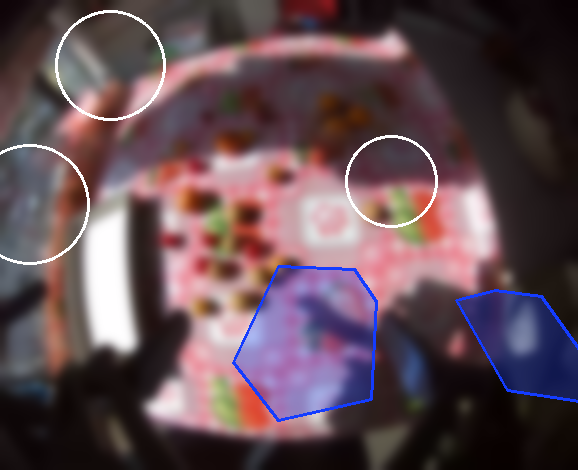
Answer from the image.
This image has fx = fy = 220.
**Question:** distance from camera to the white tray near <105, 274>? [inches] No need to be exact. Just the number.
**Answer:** 12

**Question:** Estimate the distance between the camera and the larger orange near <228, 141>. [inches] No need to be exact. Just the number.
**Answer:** 11

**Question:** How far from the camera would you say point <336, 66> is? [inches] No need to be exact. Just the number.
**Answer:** 13

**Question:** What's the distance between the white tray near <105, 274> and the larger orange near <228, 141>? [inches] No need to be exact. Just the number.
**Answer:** 12

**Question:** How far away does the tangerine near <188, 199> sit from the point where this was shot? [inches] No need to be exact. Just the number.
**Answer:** 11

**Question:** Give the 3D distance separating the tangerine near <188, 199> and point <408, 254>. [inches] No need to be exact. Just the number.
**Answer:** 12

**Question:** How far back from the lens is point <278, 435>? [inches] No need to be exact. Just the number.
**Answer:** 9

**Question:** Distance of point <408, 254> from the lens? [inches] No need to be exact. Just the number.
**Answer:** 10

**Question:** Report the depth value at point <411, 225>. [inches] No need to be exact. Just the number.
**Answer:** 10

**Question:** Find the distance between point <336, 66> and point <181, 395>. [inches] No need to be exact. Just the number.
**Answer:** 25

